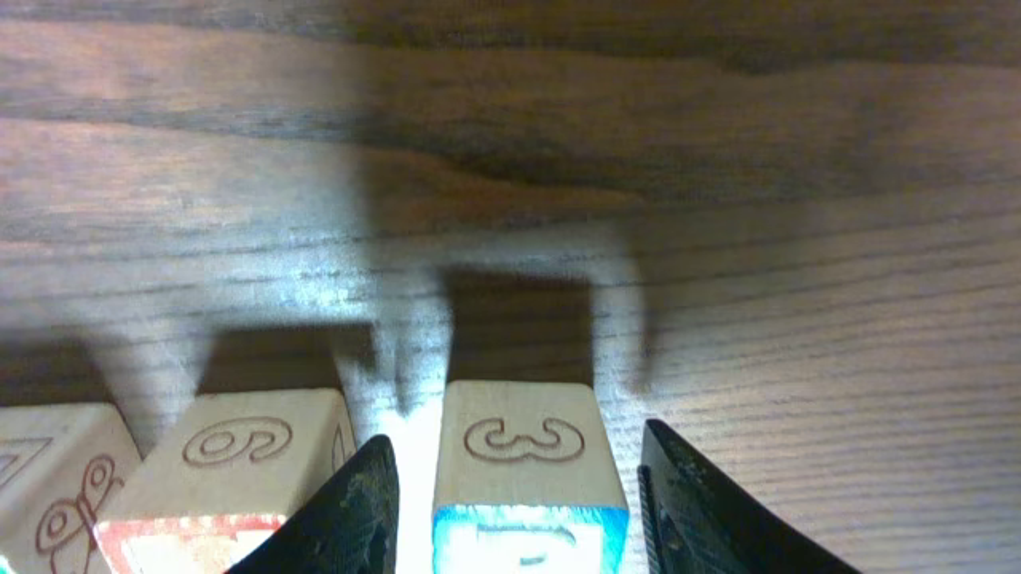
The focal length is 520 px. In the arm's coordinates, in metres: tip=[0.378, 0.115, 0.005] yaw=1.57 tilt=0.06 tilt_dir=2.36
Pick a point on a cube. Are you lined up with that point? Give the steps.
Cube: pixel (530, 504)
Where the gripper would land: (504, 474)
Offset right in the image ≈ 0.004 m
Offset up in the image ≈ 0.009 m (measured parallel to the ground, though from here the point appears below the landing spot)
Image right, in the arm's axes = (cos(yaw), sin(yaw)) = (cos(1.57), sin(1.57)) = (0.001, 1.000)
Image up, in the arm's axes = (-sin(yaw), cos(yaw)) = (-1.000, 0.001)
Move = offset right * image right + offset up * image up = 0.004 * (0.001, 1.000) + 0.009 * (-1.000, 0.001) = (-0.009, 0.004) m
Target = tip + move = (0.378, 0.115) + (-0.009, 0.004) = (0.369, 0.119) m
Distance to move = sqrt((-0.009)^2 + 0.004^2) = 0.010 m
Lined up (within 0.02 m)? 0.010 < 0.02, so yes
